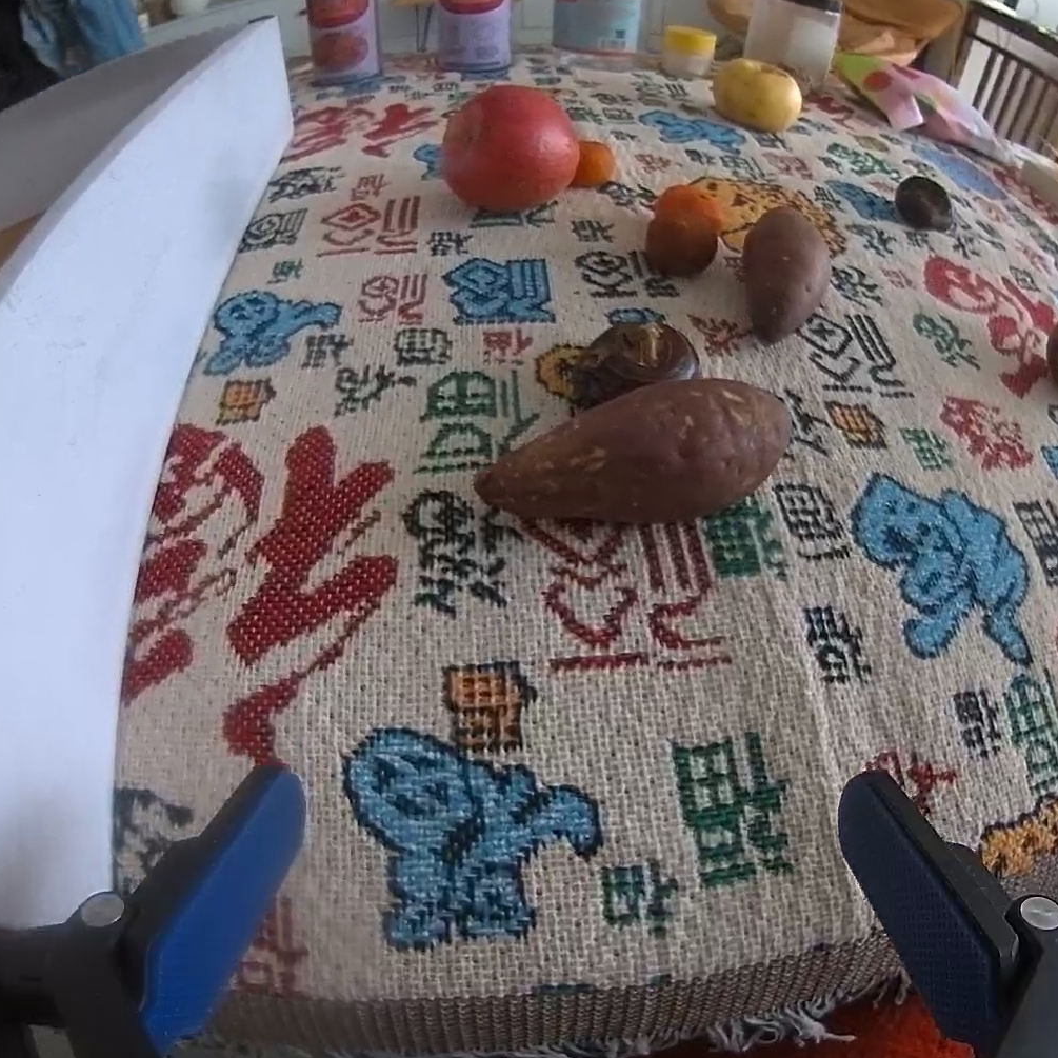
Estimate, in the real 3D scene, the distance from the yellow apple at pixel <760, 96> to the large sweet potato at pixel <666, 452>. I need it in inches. 14.9 in.
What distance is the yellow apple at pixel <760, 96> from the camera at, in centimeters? 34.8 cm.
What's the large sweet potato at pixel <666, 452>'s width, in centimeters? 3.5 cm.
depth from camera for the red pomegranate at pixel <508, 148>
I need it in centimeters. 23.6 cm.
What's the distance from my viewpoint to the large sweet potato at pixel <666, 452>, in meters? 0.162 m.
